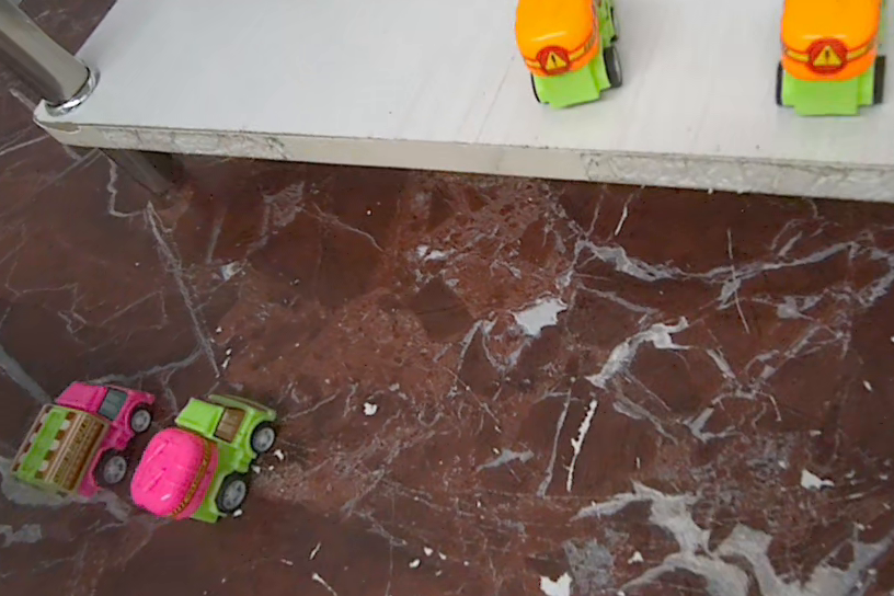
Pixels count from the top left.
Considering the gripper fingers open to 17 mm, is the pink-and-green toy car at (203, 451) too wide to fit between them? Yes
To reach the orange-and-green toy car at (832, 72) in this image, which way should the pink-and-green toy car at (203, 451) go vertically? Up
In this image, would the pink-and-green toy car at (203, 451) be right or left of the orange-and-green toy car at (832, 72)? Left
